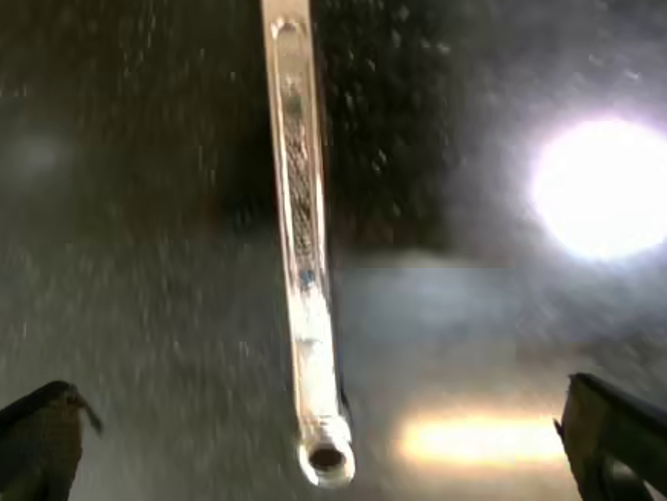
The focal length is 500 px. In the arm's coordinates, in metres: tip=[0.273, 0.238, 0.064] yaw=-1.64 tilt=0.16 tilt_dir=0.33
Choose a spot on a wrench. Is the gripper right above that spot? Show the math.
Wrench: pixel (296, 225)
Where the gripper would land: (334, 287)
Error right in the picture: about -0.011 m
Error up in the picture: about 0.019 m
Picture right, in the arm's axes = (cos(yaw), sin(yaw)) = (cos(-1.64), sin(-1.64)) = (-0.069, -0.998)
Picture up, in the arm's axes = (-sin(yaw), cos(yaw)) = (0.998, -0.069)
Move = error right * picture right + error up * picture up = -0.011 * (-0.069, -0.998) + 0.019 * (0.998, -0.069) = (0.020, 0.010) m
Target = tip + move = (0.273, 0.238) + (0.020, 0.010) = (0.293, 0.248) m
Distance to move = sqrt(0.020^2 + 0.010^2) = 0.022 m
Lined up (within 0.02 m)? 0.022 >= 0.02, so no
